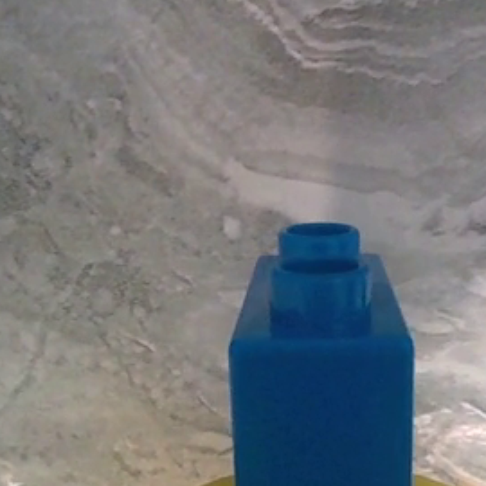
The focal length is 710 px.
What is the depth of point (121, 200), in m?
0.090
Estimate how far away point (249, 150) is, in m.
0.092
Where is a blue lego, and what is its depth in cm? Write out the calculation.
Position in the image: (323, 342)
Edge pixels: (234, 453), (411, 453)
Span in the image = 411 − 234 = 177 px
True span ≈ 1.6 cm
Distance = focal length × true span / span in the image = 710 × 1.6 / 177 = 6.4 cm
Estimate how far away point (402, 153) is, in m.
0.095
